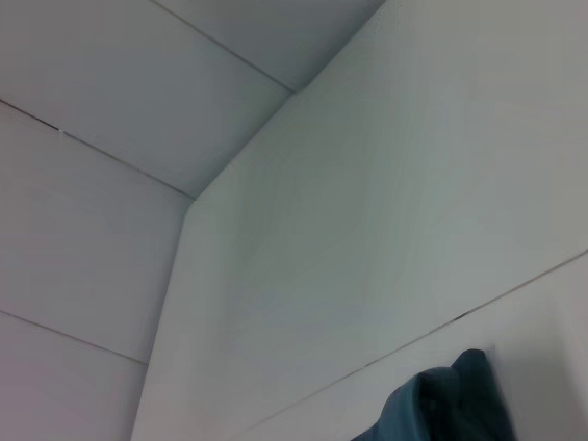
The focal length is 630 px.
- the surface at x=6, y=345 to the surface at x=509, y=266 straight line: 79.8 centimetres
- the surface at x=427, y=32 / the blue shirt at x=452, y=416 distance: 50.1 centimetres
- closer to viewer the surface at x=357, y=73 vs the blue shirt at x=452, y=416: the blue shirt at x=452, y=416
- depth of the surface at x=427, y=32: 76.4 centimetres
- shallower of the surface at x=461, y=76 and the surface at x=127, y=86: the surface at x=461, y=76
